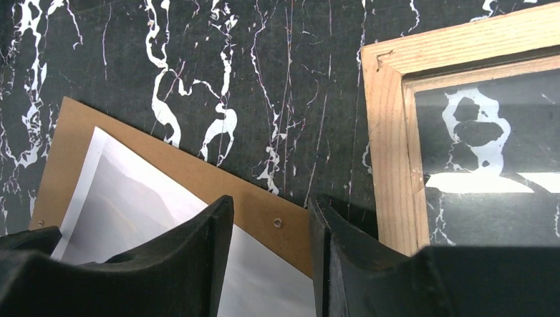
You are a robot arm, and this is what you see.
Q: What's the 3D distance the surface at <226, 51> to the surface at <349, 211>, in inches?
A: 4.5in
Q: In this picture, how far from the camera is the surface at <81, 179>, in inches?
A: 8.8in
Q: Camera distance of the surface at <429, 232>, in inches?
A: 5.4in
Q: Which of the surface at <416, 217> and the surface at <97, 137> is at the greater distance from the camera?
A: the surface at <97, 137>
